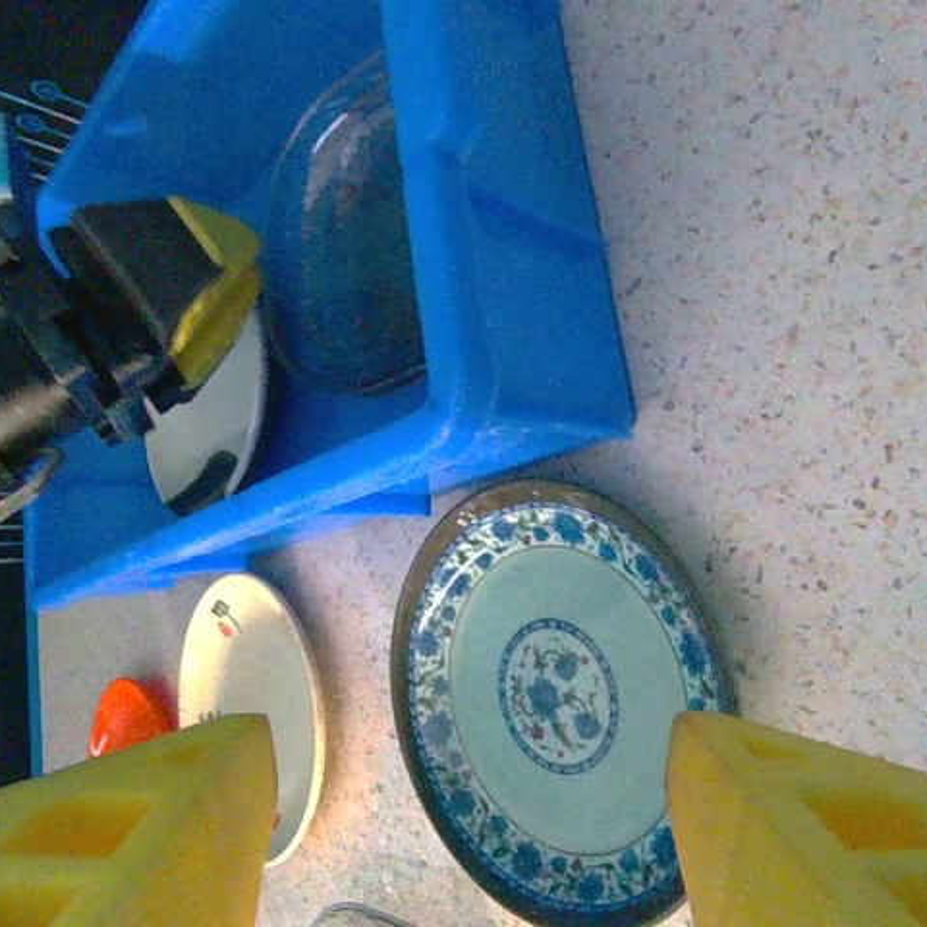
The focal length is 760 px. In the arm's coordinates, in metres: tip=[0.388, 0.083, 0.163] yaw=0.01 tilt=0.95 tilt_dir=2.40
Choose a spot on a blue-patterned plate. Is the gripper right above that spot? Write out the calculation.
Blue-patterned plate: at (553, 646)
Going straight down, the gripper lands at: (879, 652)
Error right in the picture ~ -0.107 m
Error up in the picture ~ -0.004 m
Picture right, in the arm's axes = (cos(yaw), sin(yaw)) = (cos(0.01), sin(0.01)) = (1.000, 0.010)
Picture up, in the arm's axes = (-sin(yaw), cos(yaw)) = (-0.010, 1.000)
Move = error right * picture right + error up * picture up = -0.107 * (1.000, 0.010) + (-0.004) * (-0.010, 1.000) = (-0.107, -0.005) m
Target = tip + move = (0.388, 0.083) + (-0.107, -0.005) = (0.281, 0.078) m
Length of the move = sqrt((-0.107)**2 + (-0.005)**2) = 0.107 m
Lined up (within 0.02 m)? 0.107 >= 0.02, so no
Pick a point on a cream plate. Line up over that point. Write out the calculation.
Cream plate: at (248, 661)
Going straight down, the gripper lands at: (879, 652)
Error right in the picture ~ -0.330 m
Error up in the picture ~ -0.026 m
Picture right, in the arm's axes = (cos(yaw), sin(yaw)) = (cos(0.01), sin(0.01)) = (1.000, 0.010)
Picture up, in the arm's axes = (-sin(yaw), cos(yaw)) = (-0.010, 1.000)
Move = error right * picture right + error up * picture up = -0.330 * (1.000, 0.010) + (-0.026) * (-0.010, 1.000) = (-0.330, -0.029) m
Target = tip + move = (0.388, 0.083) + (-0.330, -0.029) = (0.058, 0.054) m
Length of the move = sqrt((-0.330)**2 + (-0.029)**2) = 0.331 m
Already lined up (within 0.02 m)? 0.331 >= 0.02, so no
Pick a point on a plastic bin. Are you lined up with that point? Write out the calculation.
Plastic bin: at (205, 95)
Going straight down, the gripper lands at: (879, 652)
Error right in the picture ~ -0.261 m
Error up in the picture ~ 0.256 m
Picture right, in the arm's axes = (cos(yaw), sin(yaw)) = (cos(0.01), sin(0.01)) = (1.000, 0.010)
Picture up, in the arm's axes = (-sin(yaw), cos(yaw)) = (-0.010, 1.000)
Move = error right * picture right + error up * picture up = -0.261 * (1.000, 0.010) + 0.256 * (-0.010, 1.000) = (-0.264, 0.253) m
Target = tip + move = (0.388, 0.083) + (-0.264, 0.253) = (0.124, 0.336) m
Length of the move = sqrt((-0.264)**2 + 0.253**2) = 0.366 m
Lined up (within 0.02 m)? 0.366 >= 0.02, so no
